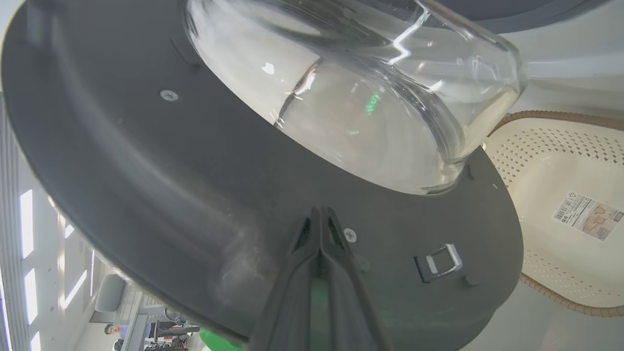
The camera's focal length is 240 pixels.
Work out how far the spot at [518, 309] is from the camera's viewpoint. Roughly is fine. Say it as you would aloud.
Seventeen inches
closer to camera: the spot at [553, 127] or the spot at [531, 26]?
The spot at [531, 26]
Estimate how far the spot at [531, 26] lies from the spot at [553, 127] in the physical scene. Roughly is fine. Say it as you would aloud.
Nine inches
